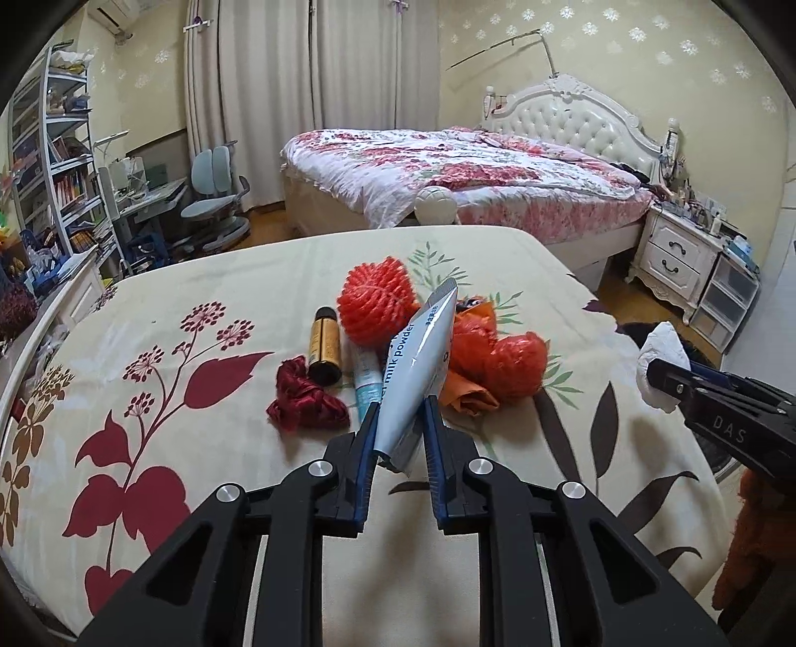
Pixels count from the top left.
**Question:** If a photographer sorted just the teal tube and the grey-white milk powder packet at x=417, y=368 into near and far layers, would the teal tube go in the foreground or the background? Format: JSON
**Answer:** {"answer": "the background"}

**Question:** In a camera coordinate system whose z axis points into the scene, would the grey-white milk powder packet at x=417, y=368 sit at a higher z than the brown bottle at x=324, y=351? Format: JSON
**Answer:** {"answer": "no"}

